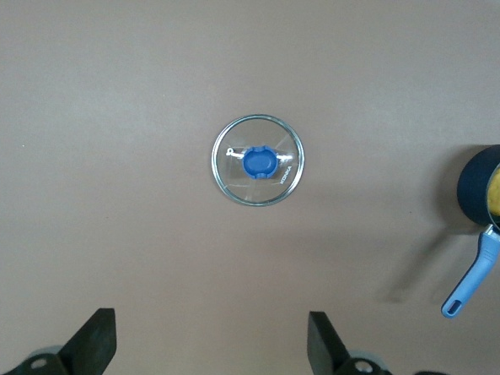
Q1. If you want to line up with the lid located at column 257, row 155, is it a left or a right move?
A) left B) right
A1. B)

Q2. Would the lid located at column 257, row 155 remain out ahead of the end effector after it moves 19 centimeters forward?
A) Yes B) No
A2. A)

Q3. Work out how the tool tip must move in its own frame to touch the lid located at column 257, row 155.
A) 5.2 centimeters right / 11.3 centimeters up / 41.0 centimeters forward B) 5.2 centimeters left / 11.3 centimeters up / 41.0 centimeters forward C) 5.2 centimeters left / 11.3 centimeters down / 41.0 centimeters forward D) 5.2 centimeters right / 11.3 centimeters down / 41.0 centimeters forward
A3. A)

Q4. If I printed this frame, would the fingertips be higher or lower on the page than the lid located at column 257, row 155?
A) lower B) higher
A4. A)

